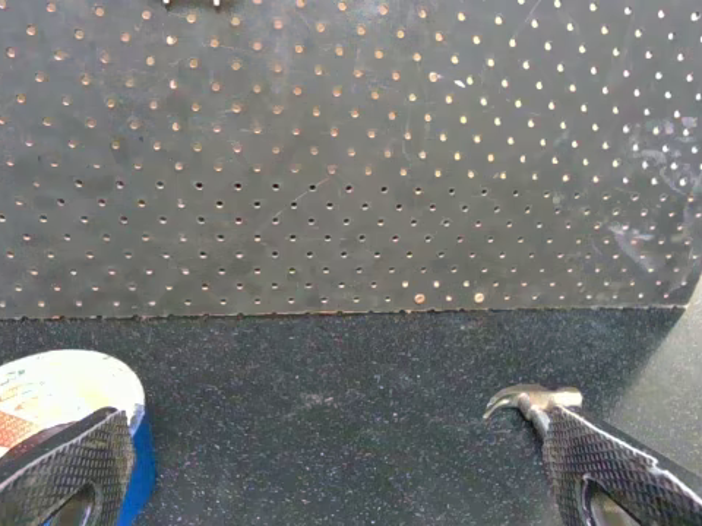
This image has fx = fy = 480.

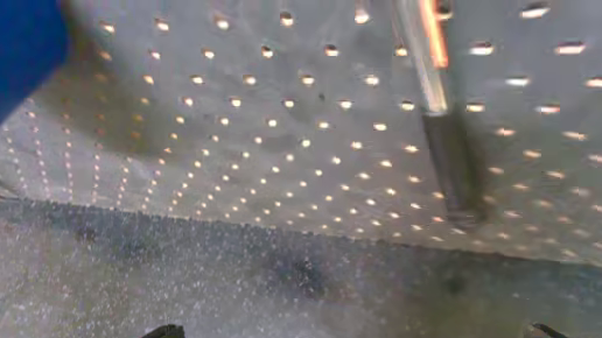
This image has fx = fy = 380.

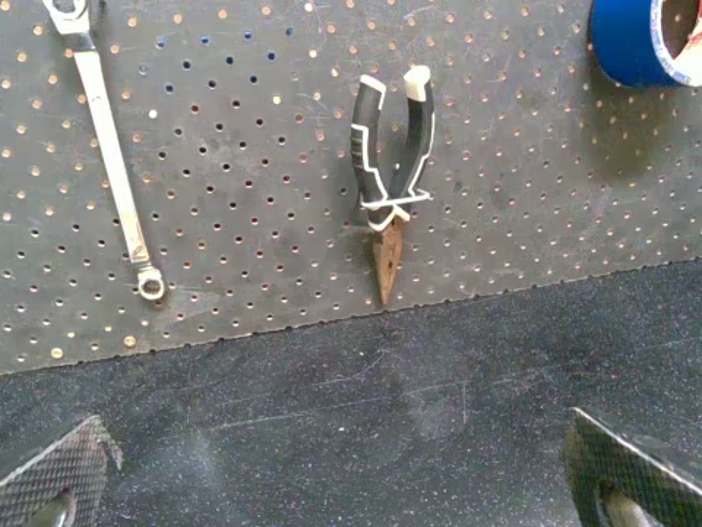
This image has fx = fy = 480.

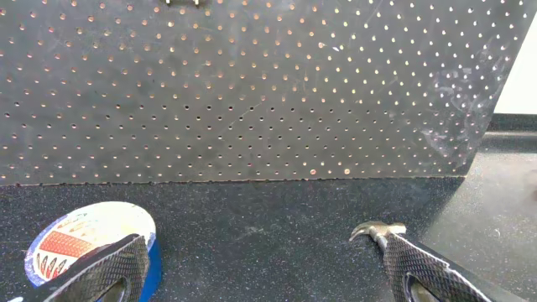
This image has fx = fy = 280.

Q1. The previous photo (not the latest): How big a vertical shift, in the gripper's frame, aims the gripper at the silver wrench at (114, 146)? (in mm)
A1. up 9 mm

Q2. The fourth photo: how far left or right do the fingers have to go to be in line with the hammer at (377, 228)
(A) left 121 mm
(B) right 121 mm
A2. B

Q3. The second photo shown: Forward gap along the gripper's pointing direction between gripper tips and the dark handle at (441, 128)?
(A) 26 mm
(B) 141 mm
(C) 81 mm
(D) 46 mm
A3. C

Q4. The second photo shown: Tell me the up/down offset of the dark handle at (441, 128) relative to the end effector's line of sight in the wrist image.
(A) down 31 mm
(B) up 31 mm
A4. B

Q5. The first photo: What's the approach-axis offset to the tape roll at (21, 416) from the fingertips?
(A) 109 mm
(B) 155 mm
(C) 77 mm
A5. A

